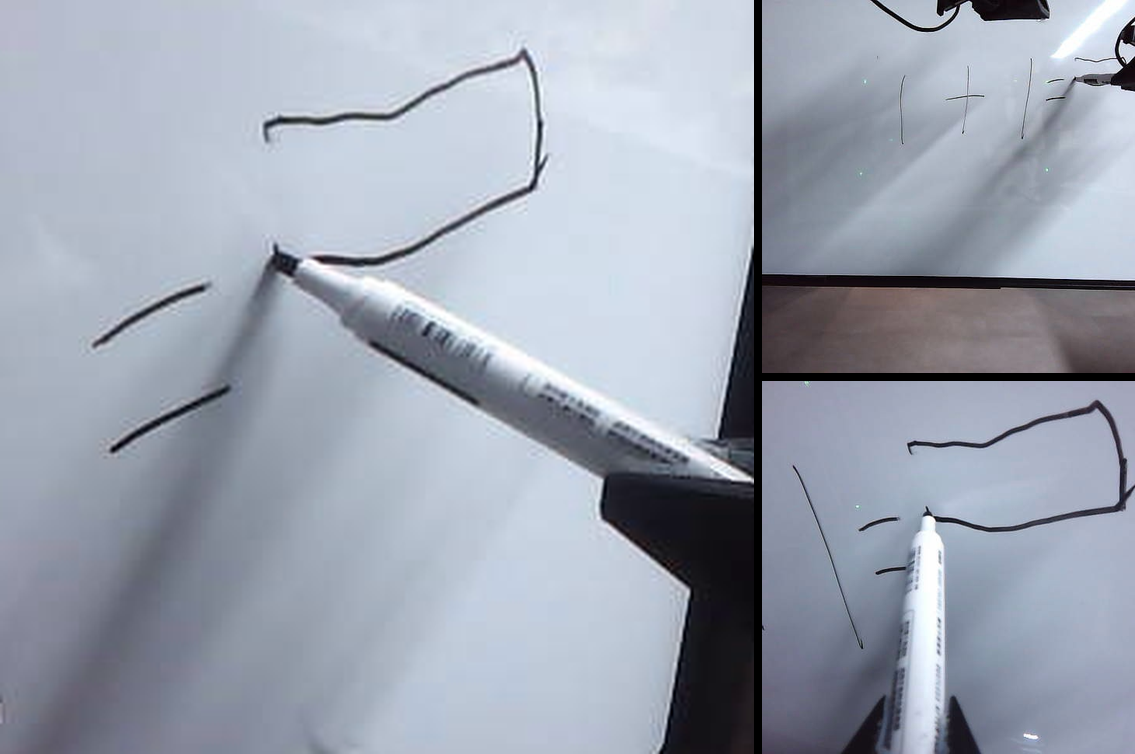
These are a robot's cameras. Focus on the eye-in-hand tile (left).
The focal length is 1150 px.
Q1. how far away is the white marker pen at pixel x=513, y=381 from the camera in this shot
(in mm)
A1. around 240 mm

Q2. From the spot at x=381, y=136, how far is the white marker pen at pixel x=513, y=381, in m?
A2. around 0.070 m

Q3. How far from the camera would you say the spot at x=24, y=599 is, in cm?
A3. around 26.7 cm

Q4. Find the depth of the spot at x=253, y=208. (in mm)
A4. around 257 mm

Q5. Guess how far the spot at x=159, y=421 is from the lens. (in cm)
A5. around 26.7 cm

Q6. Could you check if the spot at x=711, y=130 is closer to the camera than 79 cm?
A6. yes

